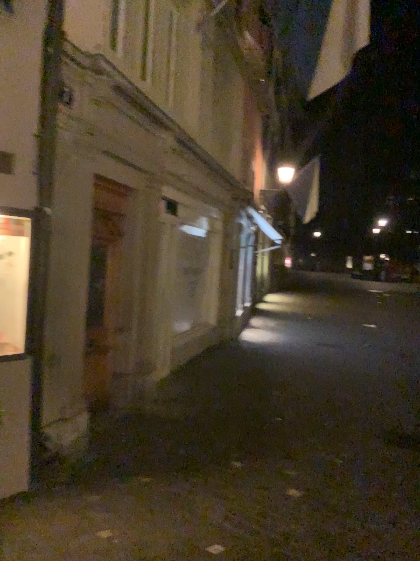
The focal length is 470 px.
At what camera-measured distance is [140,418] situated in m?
4.89

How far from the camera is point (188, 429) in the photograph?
4723mm

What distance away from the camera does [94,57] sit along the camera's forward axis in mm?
3541

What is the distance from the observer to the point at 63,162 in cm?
345

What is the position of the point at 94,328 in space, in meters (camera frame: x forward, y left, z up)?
(4.86, 1.19, -0.56)

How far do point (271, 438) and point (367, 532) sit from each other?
1.65m

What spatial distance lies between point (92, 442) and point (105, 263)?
179 cm

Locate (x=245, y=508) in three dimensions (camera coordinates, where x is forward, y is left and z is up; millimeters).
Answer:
(3260, -249, -1625)

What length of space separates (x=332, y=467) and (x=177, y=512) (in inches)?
63.4

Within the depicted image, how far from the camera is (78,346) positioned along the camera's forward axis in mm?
3918

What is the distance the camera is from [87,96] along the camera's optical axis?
3641 mm

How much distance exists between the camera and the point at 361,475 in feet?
13.0

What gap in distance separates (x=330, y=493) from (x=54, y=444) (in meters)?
2.17

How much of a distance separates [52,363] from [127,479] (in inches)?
40.8

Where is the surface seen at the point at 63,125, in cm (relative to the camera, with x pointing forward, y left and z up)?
(341, 106, 109)

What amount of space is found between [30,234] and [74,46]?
1.43 meters

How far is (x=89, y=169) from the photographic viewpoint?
393 cm

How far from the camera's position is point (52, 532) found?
2779mm
